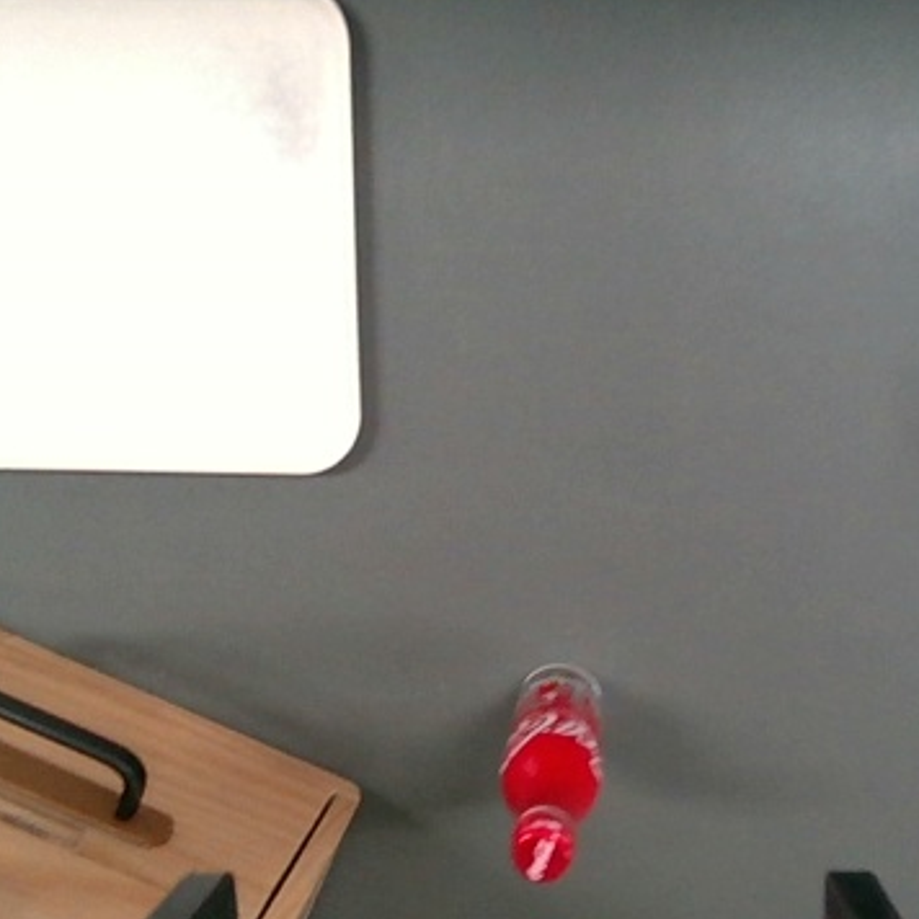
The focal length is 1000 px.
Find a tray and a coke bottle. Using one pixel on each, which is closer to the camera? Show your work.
Tray: at (32, 218), depth ≈ 55.6 cm
Coke bottle: at (548, 786), depth ≈ 48.3 cm
Compare the depths: 48.3 < 55.6
Answer: coke bottle
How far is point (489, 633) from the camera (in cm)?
61.1
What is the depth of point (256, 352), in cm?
57.0
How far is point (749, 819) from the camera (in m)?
0.639
